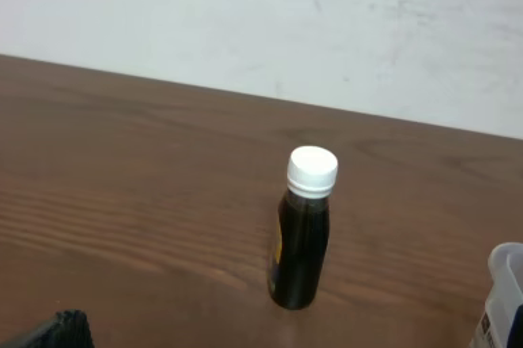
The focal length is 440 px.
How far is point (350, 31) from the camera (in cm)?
56.3
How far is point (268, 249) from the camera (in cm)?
35.9
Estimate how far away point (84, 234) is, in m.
0.35
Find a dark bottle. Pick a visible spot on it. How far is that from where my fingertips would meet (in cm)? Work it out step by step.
Where the fingertips would meet: at (286, 330), depth ≈ 9.5 cm
Dark bottle: at (301, 248), depth ≈ 28.0 cm
Ahead = object depth − fingertip depth = 28.0 − 9.5 = 18.5 cm
Right of the fingertips ≈ 0.7 cm
Down from the fingertips ≈ 1.3 cm
Straight-line distance = √(ahead² + right² + down²) = √(18.5² + 0.7² + 1.3²) = 18.6 cm
